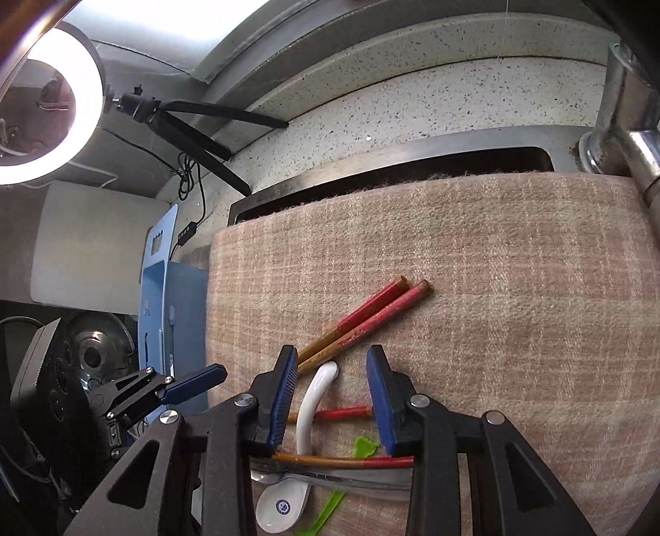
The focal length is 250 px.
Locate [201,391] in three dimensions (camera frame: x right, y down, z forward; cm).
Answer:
(-10.0, 8.1, 16.7)

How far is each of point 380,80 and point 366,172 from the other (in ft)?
0.380

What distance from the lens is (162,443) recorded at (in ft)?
0.170

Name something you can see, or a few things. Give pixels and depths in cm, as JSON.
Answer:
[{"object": "paired chopsticks", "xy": [371, 317], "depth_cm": 13.2}, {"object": "chopstick", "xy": [344, 413], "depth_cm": 13.6}, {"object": "green plastic utensil", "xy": [365, 447], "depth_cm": 12.9}, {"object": "metal spoon", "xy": [330, 480], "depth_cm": 13.2}]

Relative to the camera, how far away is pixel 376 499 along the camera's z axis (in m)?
0.120

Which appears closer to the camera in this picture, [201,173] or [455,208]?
[455,208]

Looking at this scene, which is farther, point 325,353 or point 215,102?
point 215,102

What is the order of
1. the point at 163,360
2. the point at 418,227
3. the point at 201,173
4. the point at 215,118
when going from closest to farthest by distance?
the point at 418,227
the point at 163,360
the point at 215,118
the point at 201,173

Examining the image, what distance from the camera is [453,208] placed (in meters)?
0.113

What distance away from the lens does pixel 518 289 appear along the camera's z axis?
9.1 cm

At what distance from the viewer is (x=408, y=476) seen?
11.1 cm

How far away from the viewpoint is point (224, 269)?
0.767 feet

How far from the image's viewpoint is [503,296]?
9.5 cm

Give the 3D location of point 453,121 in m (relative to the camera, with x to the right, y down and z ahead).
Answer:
(0.095, -0.128, 0.151)

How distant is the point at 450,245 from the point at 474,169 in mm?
77

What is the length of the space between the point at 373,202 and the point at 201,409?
288 millimetres

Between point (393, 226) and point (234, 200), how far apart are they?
0.847ft

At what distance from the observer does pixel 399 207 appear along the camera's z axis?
0.427 feet
